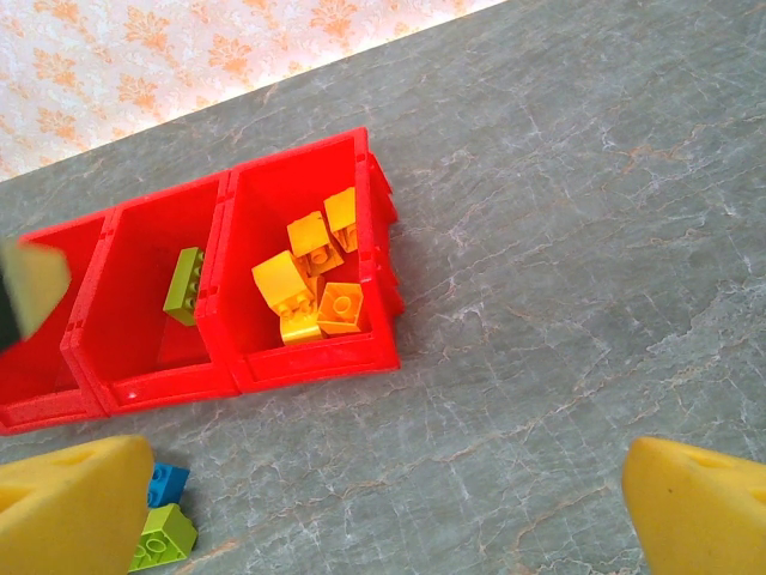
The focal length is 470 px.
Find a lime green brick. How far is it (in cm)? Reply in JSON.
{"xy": [183, 285], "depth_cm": 40.2}
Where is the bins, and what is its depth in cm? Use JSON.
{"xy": [378, 276], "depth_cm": 29.4}
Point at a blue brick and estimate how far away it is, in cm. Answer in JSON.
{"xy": [165, 483], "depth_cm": 33.2}
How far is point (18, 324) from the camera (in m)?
0.163
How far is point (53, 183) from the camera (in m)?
0.650
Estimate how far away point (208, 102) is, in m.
0.614
